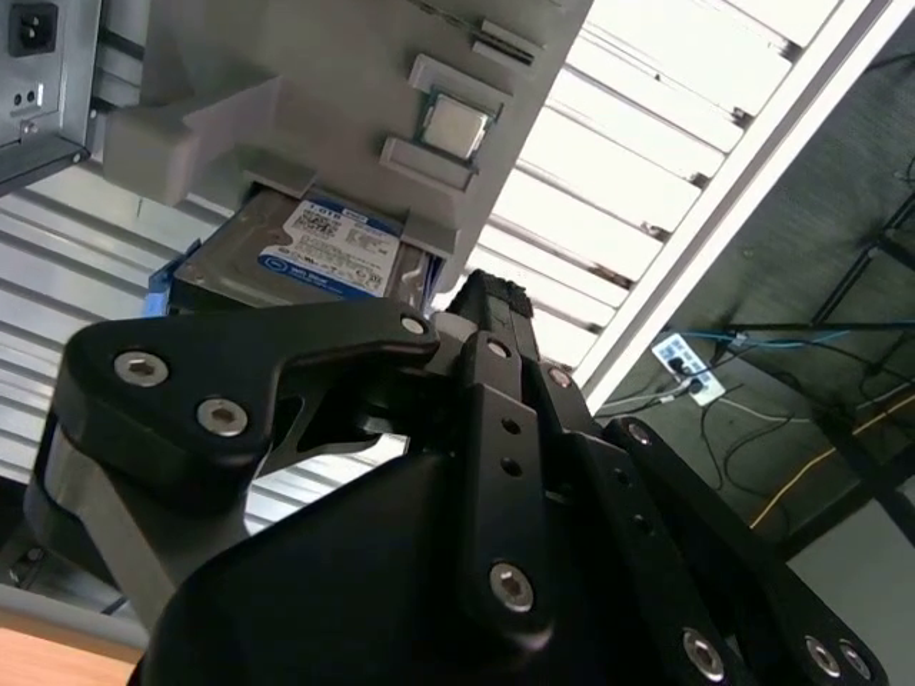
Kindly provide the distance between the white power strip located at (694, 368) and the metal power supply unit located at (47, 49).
Approx. 54.4 inches
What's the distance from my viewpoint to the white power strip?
Approx. 55.0 inches
